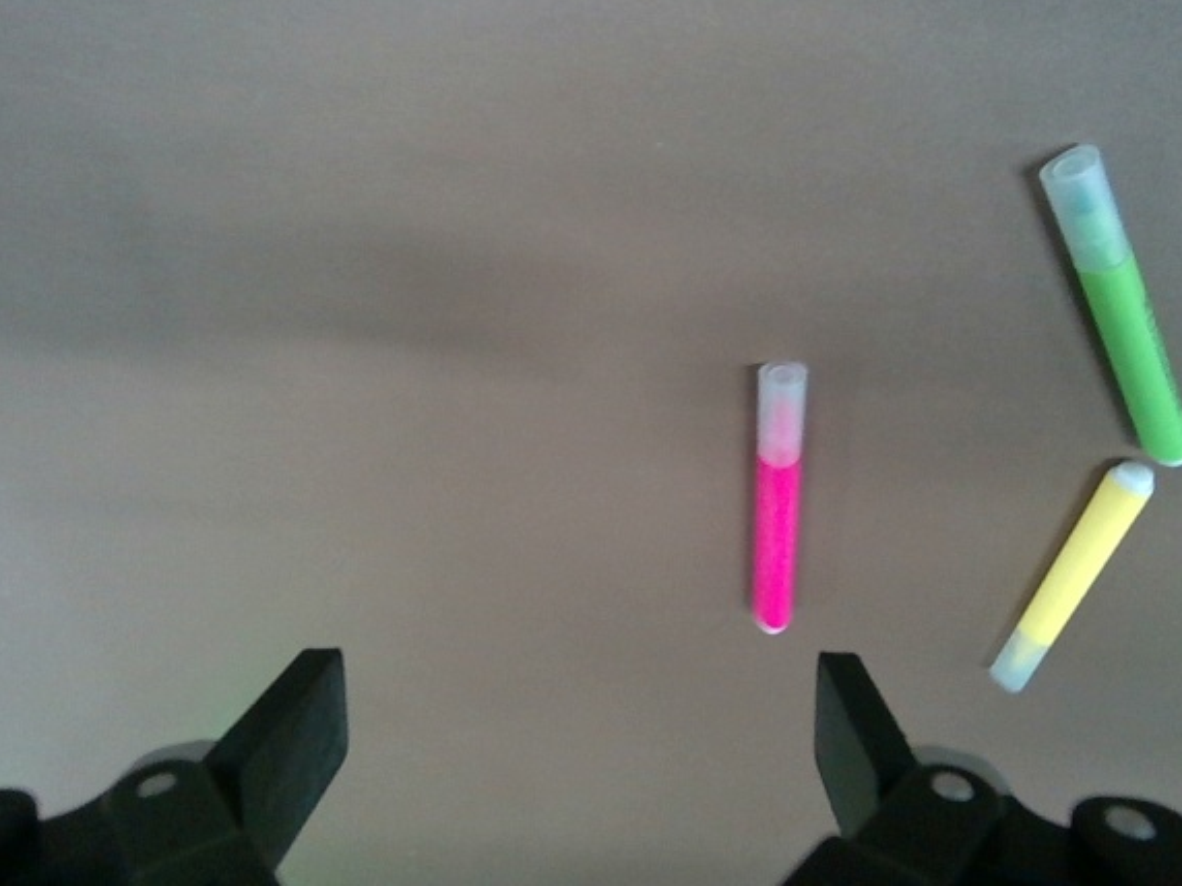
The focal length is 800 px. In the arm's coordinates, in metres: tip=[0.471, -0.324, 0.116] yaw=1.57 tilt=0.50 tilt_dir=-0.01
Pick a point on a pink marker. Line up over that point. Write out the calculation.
Pink marker: at (782, 381)
Going straight down, the gripper lands at: (599, 377)
Error right in the picture ~ 0.061 m
Error up in the picture ~ 0.000 m
Picture right, in the arm's axes = (cos(yaw), sin(yaw)) = (cos(1.57), sin(1.57)) = (0.001, 1.000)
Picture up, in the arm's axes = (-sin(yaw), cos(yaw)) = (-1.000, 0.001)
Move = error right * picture right + error up * picture up = 0.061 * (0.001, 1.000) + 0.000 * (-1.000, 0.001) = (0.000, 0.061) m
New position = tip + move = (0.471, -0.324) + (0.000, 0.061) = (0.471, -0.263) m
Length of the move = sqrt(0.000**2 + 0.061**2) = 0.061 m
Lined up before moving (within 0.02 m)? 0.061 >= 0.02, so no
